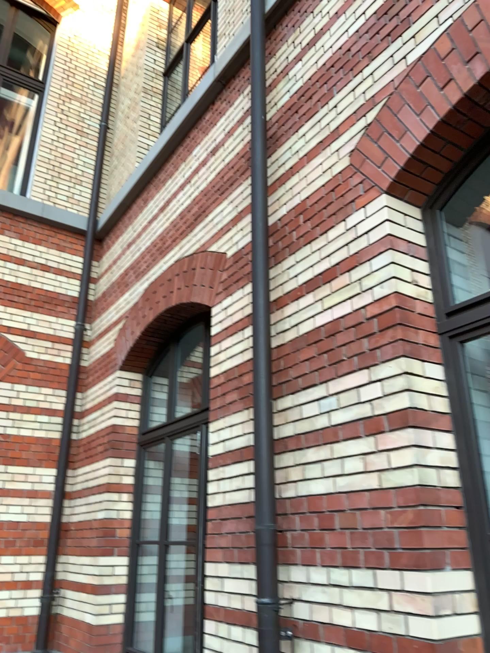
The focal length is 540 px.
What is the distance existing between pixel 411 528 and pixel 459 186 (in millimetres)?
1617

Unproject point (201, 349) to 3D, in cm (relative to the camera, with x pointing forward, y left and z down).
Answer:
(403, 31, 22)

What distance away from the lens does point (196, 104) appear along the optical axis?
452 cm

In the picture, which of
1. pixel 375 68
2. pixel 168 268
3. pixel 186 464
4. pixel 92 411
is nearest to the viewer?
pixel 375 68

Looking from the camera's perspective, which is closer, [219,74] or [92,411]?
[219,74]

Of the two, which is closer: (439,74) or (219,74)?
(439,74)

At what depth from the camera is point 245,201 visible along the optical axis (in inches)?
137

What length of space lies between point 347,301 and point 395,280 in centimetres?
24

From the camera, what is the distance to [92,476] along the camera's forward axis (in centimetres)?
457

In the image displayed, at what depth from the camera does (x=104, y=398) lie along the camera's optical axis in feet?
16.0

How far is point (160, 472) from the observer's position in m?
4.74

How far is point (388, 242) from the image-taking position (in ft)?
8.05

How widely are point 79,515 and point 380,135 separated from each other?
368 centimetres

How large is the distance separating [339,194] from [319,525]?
5.13 feet

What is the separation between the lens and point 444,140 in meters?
2.36

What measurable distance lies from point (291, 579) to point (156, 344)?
2841 mm

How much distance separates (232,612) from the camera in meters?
2.70

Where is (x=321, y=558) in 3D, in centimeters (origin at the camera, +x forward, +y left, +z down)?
(225, -32, 99)

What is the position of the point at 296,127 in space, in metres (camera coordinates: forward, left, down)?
(3.19, -0.31, -1.13)

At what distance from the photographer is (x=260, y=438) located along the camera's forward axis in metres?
2.56

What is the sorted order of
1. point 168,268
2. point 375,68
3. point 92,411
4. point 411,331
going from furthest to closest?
point 92,411 > point 168,268 > point 375,68 > point 411,331

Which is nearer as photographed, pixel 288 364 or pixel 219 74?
pixel 288 364

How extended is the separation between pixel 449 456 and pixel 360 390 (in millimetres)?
434
